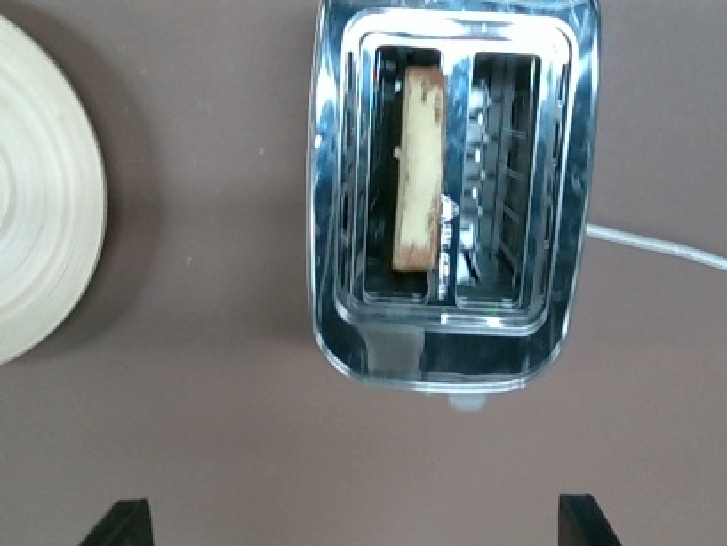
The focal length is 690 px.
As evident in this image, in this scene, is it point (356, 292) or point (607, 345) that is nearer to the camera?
point (356, 292)

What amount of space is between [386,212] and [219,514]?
0.373m

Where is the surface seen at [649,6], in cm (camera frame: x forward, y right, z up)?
(50.6, 21.8, 20.3)

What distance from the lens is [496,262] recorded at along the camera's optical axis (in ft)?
1.505

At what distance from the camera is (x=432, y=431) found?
59.7 cm

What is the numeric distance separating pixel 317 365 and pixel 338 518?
0.145 meters

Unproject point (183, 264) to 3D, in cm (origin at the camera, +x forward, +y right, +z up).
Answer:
(57.7, -14.7, 0.8)

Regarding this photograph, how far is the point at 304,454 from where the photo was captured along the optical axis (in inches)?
23.97

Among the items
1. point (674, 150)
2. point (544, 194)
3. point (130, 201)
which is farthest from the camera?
point (130, 201)

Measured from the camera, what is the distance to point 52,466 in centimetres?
62.6

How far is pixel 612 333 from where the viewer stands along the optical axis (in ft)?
1.858

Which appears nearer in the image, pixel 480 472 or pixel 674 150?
pixel 674 150

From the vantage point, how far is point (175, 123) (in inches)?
21.73

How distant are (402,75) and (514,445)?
35.6 cm

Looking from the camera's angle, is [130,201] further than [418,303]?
Yes

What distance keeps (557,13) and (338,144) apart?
133 mm

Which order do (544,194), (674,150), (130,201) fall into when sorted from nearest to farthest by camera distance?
(544,194) < (674,150) < (130,201)

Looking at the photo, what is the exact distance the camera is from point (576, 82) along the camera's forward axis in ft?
1.169

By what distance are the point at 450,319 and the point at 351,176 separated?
97mm

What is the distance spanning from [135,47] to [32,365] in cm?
28.4

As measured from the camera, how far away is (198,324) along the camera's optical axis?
1.930ft

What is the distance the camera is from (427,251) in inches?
13.63

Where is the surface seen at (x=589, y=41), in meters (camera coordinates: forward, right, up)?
(0.351, 0.118, 0.121)
